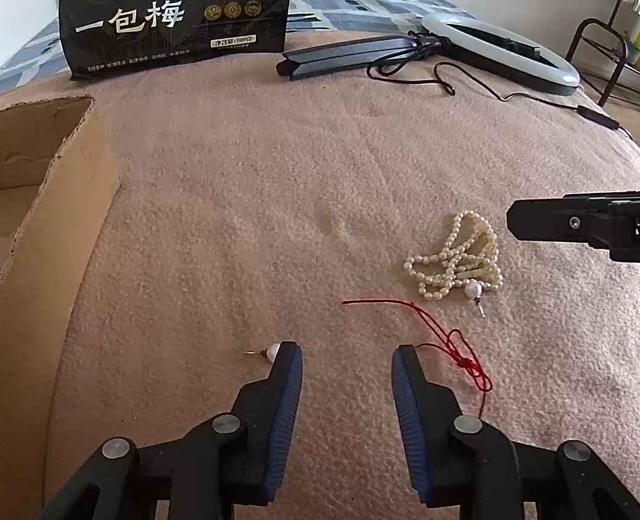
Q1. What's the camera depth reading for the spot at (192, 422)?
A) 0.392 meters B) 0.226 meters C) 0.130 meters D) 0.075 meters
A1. C

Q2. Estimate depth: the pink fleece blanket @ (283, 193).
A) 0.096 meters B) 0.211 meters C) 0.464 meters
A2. B

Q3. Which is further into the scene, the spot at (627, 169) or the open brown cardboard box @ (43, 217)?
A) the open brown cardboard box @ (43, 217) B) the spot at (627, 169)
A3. B

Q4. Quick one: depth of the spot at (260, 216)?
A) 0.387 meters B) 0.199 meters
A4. B

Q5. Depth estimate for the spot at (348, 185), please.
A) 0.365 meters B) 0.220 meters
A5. B

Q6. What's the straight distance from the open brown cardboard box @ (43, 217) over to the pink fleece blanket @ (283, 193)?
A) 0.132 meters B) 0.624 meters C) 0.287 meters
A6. A

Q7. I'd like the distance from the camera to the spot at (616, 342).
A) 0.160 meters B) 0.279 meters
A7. A

